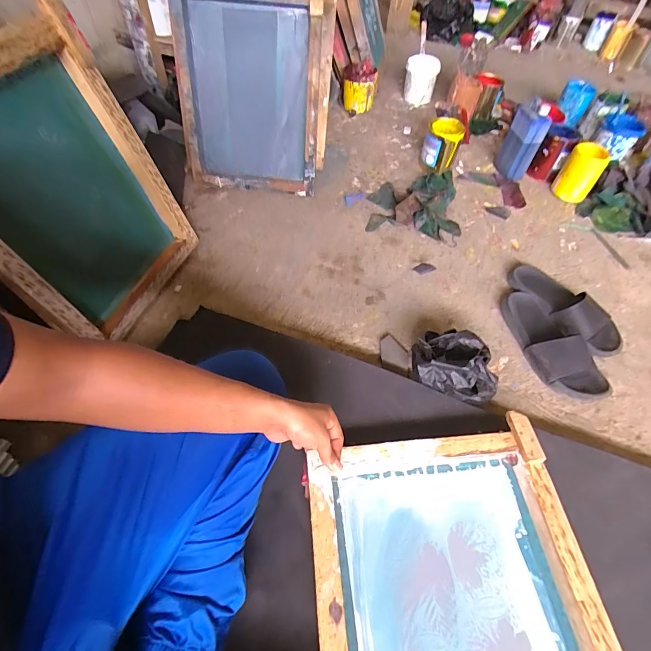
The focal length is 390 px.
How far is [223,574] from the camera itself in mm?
500

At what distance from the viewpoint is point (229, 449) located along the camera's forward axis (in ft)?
1.745

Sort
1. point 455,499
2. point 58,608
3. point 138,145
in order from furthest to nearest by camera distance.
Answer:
point 138,145
point 455,499
point 58,608

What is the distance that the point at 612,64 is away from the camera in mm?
1608

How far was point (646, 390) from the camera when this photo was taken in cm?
78.4

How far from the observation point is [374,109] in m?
1.408

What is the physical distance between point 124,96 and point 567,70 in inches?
68.15

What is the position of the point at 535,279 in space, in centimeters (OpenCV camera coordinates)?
(50.2, -11.1, 92.3)

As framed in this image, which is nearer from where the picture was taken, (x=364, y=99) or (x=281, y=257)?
(x=281, y=257)

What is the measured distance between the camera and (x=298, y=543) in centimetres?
57.3

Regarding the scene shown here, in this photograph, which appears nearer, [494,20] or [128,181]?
[128,181]

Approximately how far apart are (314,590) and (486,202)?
3.426ft

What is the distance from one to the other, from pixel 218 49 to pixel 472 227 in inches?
29.95

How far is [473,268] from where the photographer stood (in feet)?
3.173

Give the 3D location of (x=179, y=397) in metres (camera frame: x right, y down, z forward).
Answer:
(-0.167, 0.082, 0.443)

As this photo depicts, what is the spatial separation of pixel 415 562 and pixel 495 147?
1.254 m

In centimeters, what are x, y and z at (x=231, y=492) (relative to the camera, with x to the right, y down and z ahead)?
(-12.6, 22.3, 51.6)

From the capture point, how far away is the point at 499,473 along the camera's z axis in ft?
2.094

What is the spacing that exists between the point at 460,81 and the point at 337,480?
1277 millimetres

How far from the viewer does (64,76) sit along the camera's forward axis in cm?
64.1

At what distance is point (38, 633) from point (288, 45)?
1.145 m

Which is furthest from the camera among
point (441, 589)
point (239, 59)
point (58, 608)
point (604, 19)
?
point (604, 19)

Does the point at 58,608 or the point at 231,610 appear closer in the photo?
the point at 58,608
